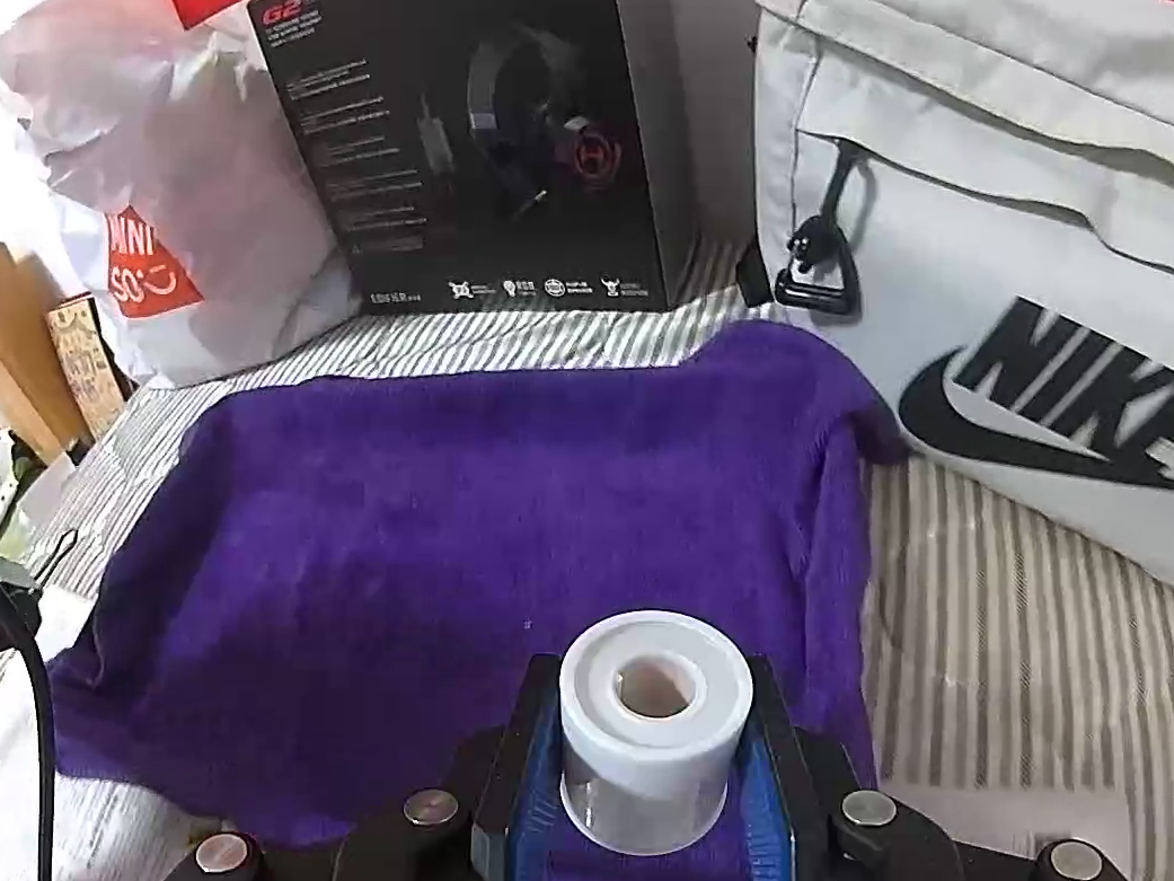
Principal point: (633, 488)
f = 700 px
Q: Can you work out the 3D position of the white roll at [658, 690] relative to the camera? Please use x right, y up, z backward and give the numbers in m.
A: 0.001, -0.030, -0.106
